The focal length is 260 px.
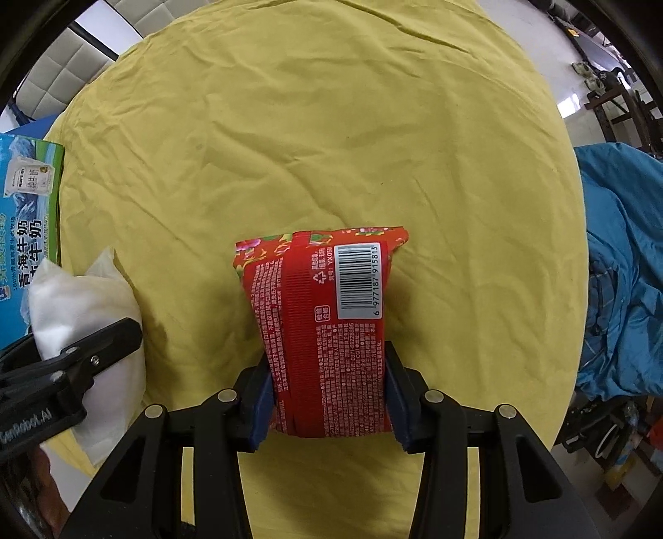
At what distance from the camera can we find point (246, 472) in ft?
0.49

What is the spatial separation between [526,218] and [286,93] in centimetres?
14.5

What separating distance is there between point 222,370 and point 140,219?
4.45 inches

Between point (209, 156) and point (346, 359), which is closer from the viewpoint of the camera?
point (346, 359)

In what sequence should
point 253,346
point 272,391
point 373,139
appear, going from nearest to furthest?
point 272,391 → point 373,139 → point 253,346

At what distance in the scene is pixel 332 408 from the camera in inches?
3.47

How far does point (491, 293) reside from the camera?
110mm

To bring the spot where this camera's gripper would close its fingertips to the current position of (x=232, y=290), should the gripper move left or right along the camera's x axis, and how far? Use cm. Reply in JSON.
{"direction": "left", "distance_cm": 5.2}

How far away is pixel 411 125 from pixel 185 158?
129 millimetres

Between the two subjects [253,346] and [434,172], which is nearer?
[434,172]

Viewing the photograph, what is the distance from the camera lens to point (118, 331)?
10.0cm

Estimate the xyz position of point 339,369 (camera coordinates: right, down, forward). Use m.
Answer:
(0.004, 0.032, 0.088)

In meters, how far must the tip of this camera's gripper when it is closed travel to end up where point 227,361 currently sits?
0.06

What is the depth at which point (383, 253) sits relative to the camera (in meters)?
0.08

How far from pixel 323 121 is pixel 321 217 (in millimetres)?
51

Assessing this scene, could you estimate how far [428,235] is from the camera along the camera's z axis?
0.11 m

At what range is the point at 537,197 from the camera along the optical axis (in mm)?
99

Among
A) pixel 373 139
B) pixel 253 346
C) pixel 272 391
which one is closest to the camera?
pixel 272 391

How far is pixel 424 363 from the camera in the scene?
119mm

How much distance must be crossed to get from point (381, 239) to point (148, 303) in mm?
150

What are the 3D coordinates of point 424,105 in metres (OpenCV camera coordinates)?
(0.049, -0.089, 0.101)

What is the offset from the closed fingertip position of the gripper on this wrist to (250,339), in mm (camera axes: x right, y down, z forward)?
(-43, -4, 2)

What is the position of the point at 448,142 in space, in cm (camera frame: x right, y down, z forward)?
(6.0, -6.8, 10.2)

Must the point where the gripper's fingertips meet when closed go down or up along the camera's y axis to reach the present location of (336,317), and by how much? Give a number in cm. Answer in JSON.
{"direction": "up", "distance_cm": 2.4}

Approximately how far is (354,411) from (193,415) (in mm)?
59

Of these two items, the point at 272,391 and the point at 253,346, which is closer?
the point at 272,391

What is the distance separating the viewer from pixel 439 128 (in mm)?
102
